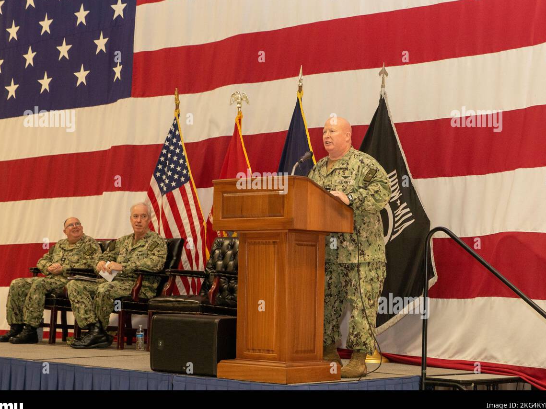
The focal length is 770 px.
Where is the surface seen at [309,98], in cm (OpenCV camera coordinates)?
(30, -87, 635)

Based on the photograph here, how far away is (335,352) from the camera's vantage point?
15.0 ft

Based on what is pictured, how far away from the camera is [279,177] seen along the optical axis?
384 cm

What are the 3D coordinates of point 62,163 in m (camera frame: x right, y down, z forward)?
(-2.23, -0.44, 8.16)

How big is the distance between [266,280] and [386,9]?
9.68ft

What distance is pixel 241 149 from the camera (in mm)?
6465

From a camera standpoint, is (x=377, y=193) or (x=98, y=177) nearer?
(x=377, y=193)

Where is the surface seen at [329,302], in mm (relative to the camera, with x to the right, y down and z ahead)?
(330, 580, 4544)

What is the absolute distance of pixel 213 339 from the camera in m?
4.12

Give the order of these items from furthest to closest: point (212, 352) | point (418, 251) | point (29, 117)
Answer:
point (29, 117) → point (418, 251) → point (212, 352)

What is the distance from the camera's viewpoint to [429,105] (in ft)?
18.6

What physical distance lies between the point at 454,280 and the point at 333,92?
1.81 metres

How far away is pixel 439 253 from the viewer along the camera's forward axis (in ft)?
18.2

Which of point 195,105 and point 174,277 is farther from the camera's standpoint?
point 195,105

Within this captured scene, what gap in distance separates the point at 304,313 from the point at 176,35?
165 inches

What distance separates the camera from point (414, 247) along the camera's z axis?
5.37 m

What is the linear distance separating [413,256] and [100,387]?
230 cm

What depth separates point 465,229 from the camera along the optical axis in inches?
213

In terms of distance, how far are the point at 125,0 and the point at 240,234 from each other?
15.0 feet

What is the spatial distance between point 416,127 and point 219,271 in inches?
71.5

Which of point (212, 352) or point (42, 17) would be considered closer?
point (212, 352)

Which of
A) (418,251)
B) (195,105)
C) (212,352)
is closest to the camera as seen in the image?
(212,352)

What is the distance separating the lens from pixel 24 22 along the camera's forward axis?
8.69m
